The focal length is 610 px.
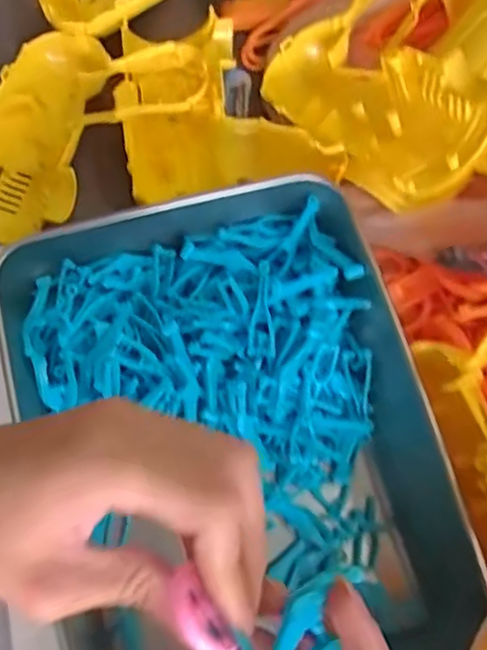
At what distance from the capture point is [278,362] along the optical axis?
13.07 inches

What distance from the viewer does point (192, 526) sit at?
0.586 ft

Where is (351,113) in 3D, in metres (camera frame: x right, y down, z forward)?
(0.054, -0.114, 0.357)

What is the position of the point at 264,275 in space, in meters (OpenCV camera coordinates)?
(0.008, -0.027, 0.344)

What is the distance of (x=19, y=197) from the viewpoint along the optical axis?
1.189ft

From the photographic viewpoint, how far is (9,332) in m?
0.314

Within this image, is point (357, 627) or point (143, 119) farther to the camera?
point (143, 119)

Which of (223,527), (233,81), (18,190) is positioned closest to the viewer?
(223,527)

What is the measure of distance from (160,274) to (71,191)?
0.070m

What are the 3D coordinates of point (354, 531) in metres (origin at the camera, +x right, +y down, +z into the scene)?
(0.056, 0.111, 0.342)

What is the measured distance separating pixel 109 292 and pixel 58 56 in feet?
0.512

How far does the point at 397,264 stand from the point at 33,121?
23.6cm

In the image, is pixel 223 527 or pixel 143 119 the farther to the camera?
pixel 143 119

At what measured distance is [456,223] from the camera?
0.351 m

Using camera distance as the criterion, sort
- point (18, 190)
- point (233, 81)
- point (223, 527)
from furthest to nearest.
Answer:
point (233, 81) → point (18, 190) → point (223, 527)

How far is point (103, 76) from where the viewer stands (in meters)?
0.367

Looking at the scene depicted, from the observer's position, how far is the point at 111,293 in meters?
0.336

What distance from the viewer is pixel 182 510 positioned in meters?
0.179

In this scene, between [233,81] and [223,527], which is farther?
[233,81]

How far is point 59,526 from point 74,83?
0.298 meters

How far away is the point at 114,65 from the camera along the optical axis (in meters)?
0.361

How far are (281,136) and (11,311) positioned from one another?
18.8cm

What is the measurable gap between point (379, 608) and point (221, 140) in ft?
0.906
